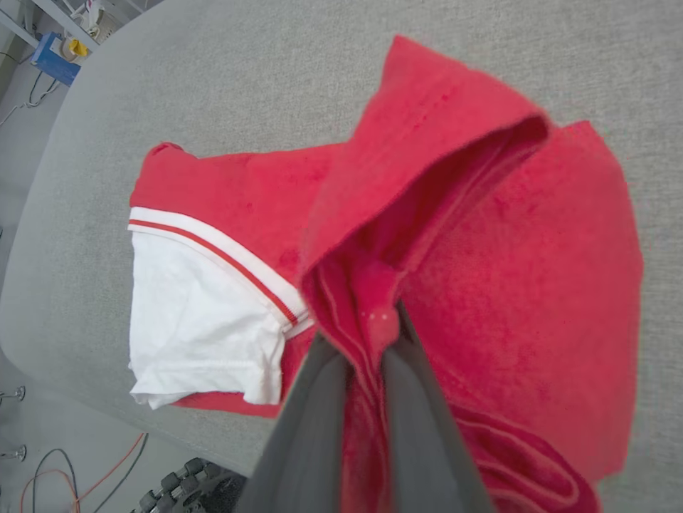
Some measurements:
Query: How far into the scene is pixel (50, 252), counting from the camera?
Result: roughly 0.387 m
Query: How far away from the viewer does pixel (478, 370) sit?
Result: roughly 0.134 m
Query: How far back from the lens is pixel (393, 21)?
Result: roughly 0.202 m
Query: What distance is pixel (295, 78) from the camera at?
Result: roughly 0.232 m
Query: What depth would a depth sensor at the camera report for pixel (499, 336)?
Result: roughly 0.133 m
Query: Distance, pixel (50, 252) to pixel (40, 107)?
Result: roughly 1.795 m
